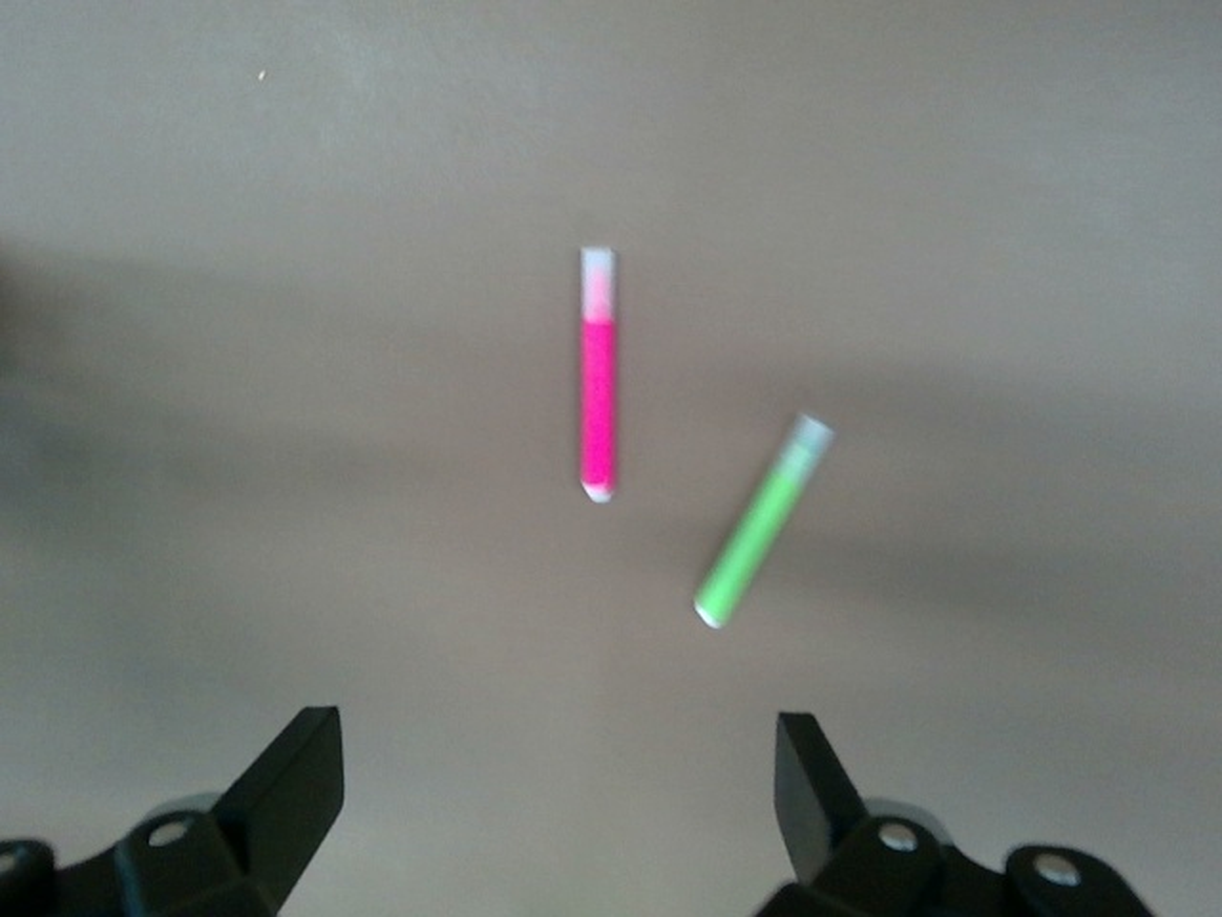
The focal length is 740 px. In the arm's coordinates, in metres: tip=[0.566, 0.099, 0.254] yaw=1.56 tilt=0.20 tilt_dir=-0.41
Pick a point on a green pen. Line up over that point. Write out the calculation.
Green pen: at (783, 486)
Spot straight below the gripper: (627, 433)
Gap right in the image ≈ 0.085 m
Gap up in the image ≈ -0.026 m
Image right, in the arm's axes = (cos(yaw), sin(yaw)) = (cos(1.56), sin(1.56)) = (0.011, 1.000)
Image up, in the arm's axes = (-sin(yaw), cos(yaw)) = (-1.000, 0.011)
Move = gap right × image right + gap up × image up = 0.085 × (0.011, 1.000) + (-0.026) × (-1.000, 0.011) = (0.027, 0.085) m
New position = tip + move = (0.566, 0.099) + (0.027, 0.085) = (0.593, 0.184) m
Distance to move = √(0.027² + 0.085²) = 0.089 m
Already lined up (within 0.02 m)? 0.089 ≥ 0.02, so no
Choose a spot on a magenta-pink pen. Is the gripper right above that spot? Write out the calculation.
Magenta-pink pen: at (596, 258)
Spot straight below the gripper: (627, 433)
Gap right in the image ≈ -0.014 m
Gap up in the image ≈ 0.094 m
Image right, in the arm's axes = (cos(yaw), sin(yaw)) = (cos(1.56), sin(1.56)) = (0.011, 1.000)
Image up, in the arm's axes = (-sin(yaw), cos(yaw)) = (-1.000, 0.011)
Move = gap right × image right + gap up × image up = -0.014 × (0.011, 1.000) + 0.094 × (-1.000, 0.011) = (-0.094, -0.013) m
New position = tip + move = (0.566, 0.099) + (-0.094, -0.013) = (0.472, 0.086) m
Distance to move = √((-0.094)² + (-0.013)²) = 0.095 m
Lined up (within 0.02 m)? 0.095 ≥ 0.02, so no
